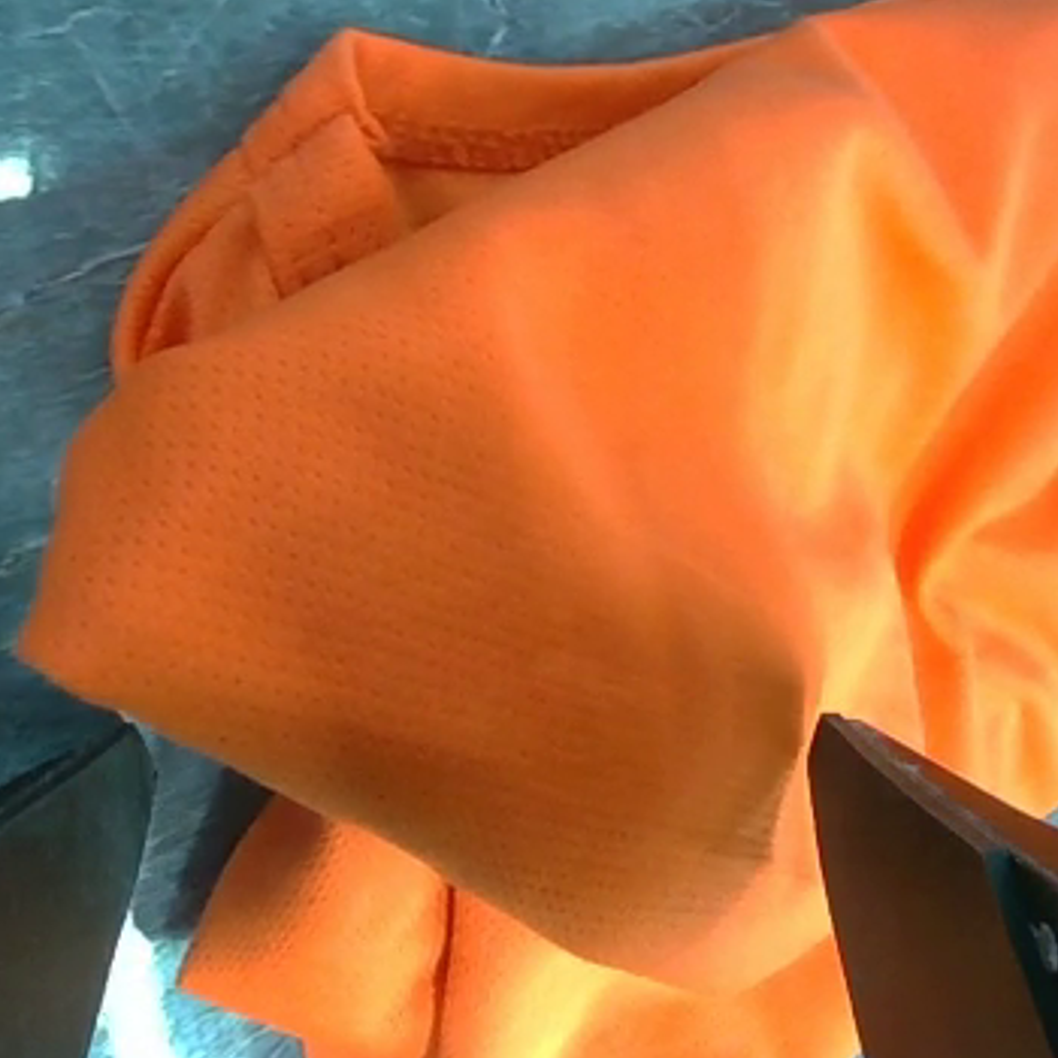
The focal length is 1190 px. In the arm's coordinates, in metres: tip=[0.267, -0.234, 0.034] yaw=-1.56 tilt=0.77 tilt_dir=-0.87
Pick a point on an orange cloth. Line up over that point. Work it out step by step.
Orange cloth: at (581, 427)
Going straight down, the gripper lands at: (469, 754)
Offset right in the picture ≈ 0.004 m
Offset up in the picture ≈ 0.045 m
Picture right, in the arm's axes = (cos(yaw), sin(yaw)) = (cos(-1.56), sin(-1.56)) = (0.011, -1.000)
Picture up, in the arm's axes = (-sin(yaw), cos(yaw)) = (1.000, 0.011)
Move = offset right × picture right + offset up × picture up = 0.004 × (0.011, -1.000) + 0.045 × (1.000, 0.011) = (0.045, -0.004) m
Goal = tip + move = (0.267, -0.234) + (0.045, -0.004) = (0.312, -0.238) m
Distance to move = √(0.045² + (-0.004)²) = 0.045 m
Lined up before the move (within 0.02 m)? 0.045 ≥ 0.02, so no
